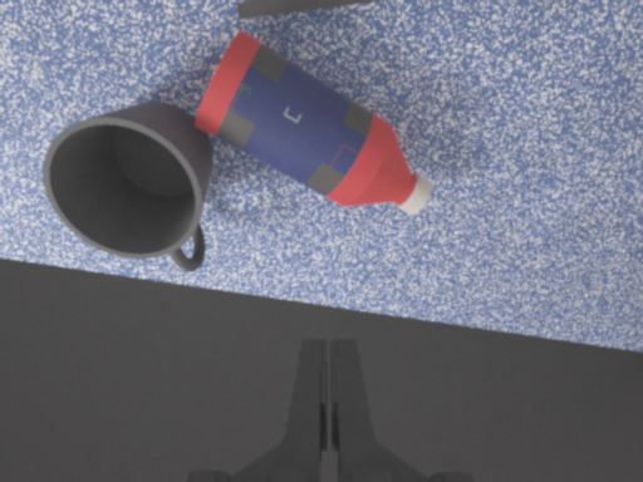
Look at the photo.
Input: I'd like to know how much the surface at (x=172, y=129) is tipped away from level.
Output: 84 deg
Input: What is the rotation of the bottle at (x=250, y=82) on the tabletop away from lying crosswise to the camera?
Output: 31 deg
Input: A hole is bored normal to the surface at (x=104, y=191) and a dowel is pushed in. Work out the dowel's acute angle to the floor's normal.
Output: 84 deg
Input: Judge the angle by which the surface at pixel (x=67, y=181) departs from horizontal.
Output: 84 deg
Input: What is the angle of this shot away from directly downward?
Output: 31 deg
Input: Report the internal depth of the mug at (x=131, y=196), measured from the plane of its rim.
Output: 7.7cm
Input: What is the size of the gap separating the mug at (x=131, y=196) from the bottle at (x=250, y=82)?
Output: 0.7cm
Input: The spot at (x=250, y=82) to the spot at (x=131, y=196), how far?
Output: 15.0cm
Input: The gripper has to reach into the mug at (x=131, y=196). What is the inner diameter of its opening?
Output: 9.0cm
